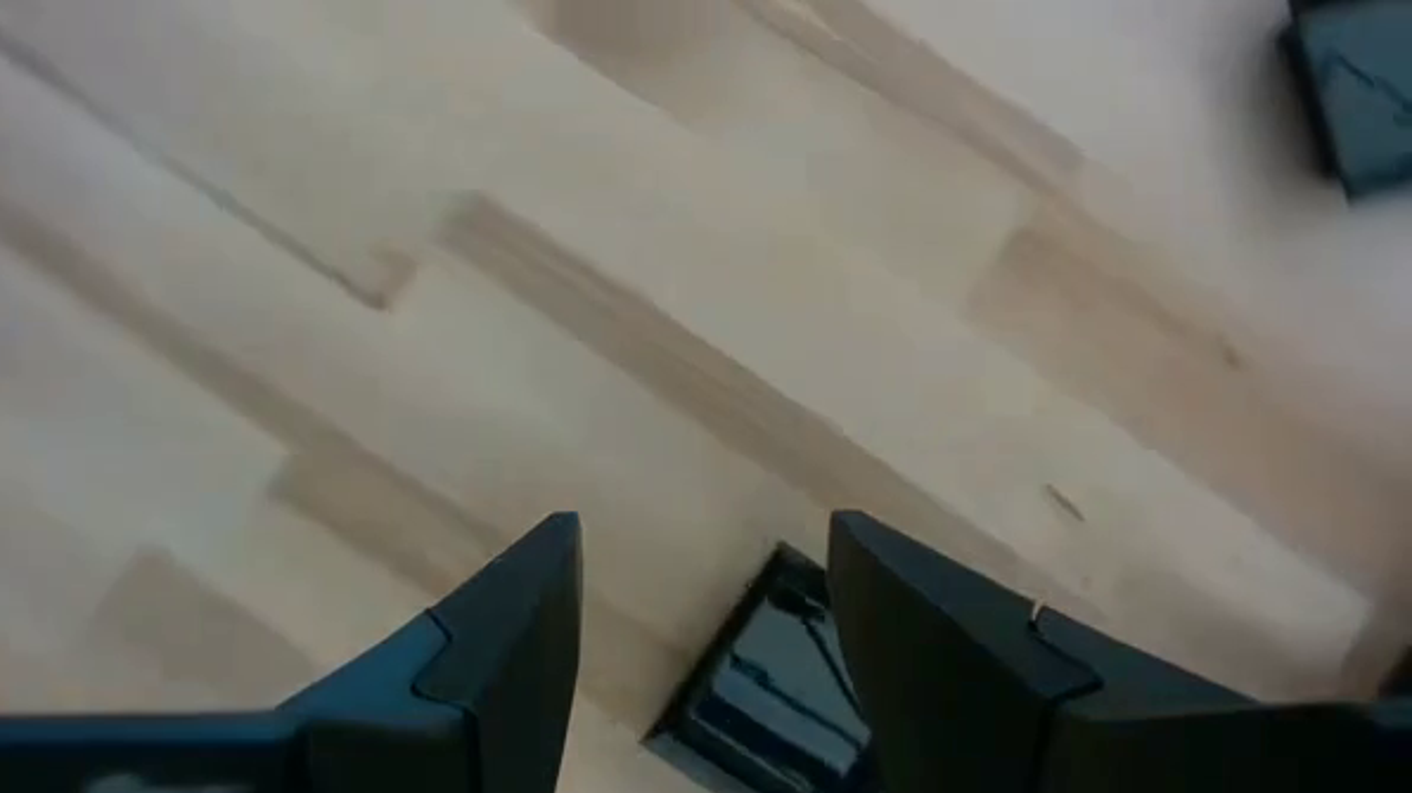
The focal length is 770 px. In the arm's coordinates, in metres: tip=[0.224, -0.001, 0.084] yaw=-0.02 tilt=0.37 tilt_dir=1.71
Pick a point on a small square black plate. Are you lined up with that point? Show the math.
Small square black plate: at (778, 690)
Spot straight below the gripper: (711, 491)
Offset right in the picture ≈ 0.017 m
Offset up in the picture ≈ -0.051 m
Picture right, in the arm's axes = (cos(yaw), sin(yaw)) = (cos(-0.02), sin(-0.02)) = (1.000, -0.020)
Picture up, in the arm's axes = (-sin(yaw), cos(yaw)) = (0.020, 1.000)
Move = offset right * picture right + offset up * picture up = 0.017 * (1.000, -0.020) + (-0.051) * (0.020, 1.000) = (0.016, -0.051) m
New position = tip + move = (0.224, -0.001) + (0.016, -0.051) = (0.240, -0.052) m
Distance to move = sqrt(0.016^2 + (-0.051)^2) = 0.053 m
Lined up (within 0.02 m)? 0.053 >= 0.02, so no
